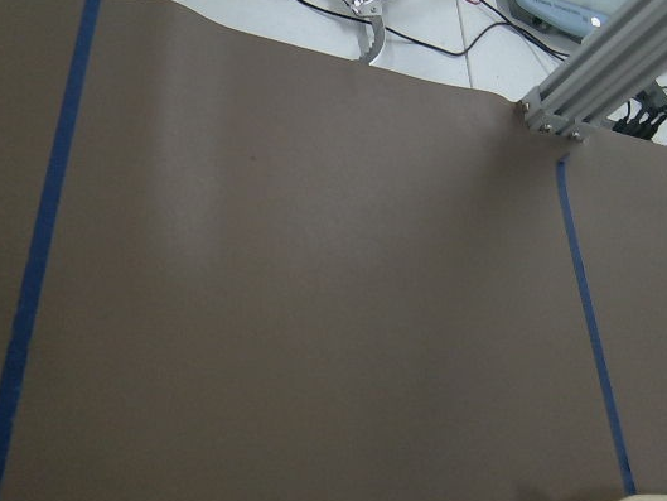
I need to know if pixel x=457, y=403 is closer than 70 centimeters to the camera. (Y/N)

Y

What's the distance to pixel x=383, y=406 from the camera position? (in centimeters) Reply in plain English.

The depth of pixel x=383, y=406 is 36.3 centimeters.

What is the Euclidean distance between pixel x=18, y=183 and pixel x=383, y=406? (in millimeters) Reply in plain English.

The straight-line distance between pixel x=18, y=183 and pixel x=383, y=406 is 255 millimeters.

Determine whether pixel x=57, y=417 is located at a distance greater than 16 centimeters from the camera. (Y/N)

Y

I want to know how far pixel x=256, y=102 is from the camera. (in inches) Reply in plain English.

Pixel x=256, y=102 lies at roughly 16.9 inches from the camera.

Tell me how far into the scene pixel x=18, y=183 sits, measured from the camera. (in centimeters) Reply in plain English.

Pixel x=18, y=183 lies at roughly 33.9 centimeters from the camera.

